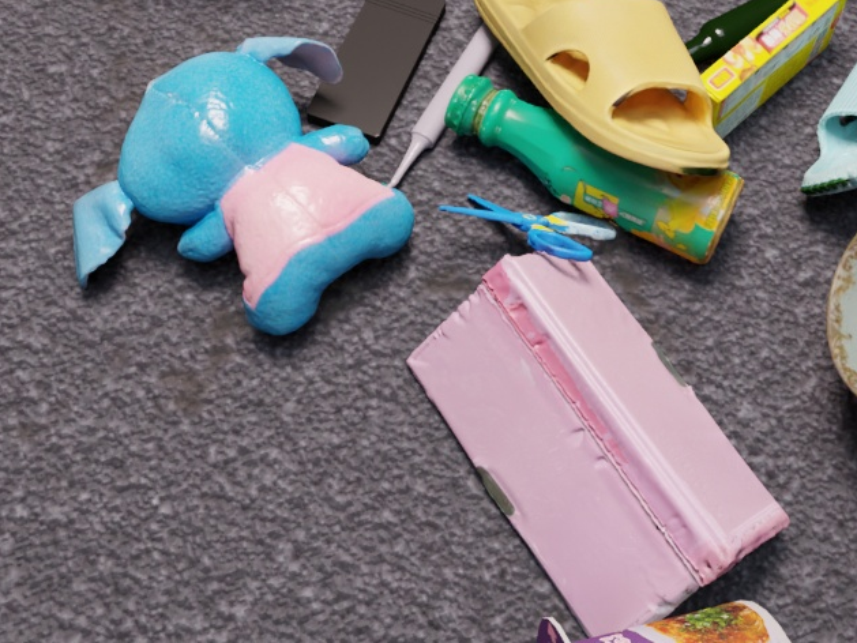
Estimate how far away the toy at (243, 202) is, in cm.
82.1
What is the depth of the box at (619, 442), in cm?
79.5
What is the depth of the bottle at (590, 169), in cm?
87.3
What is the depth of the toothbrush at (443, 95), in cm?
91.1
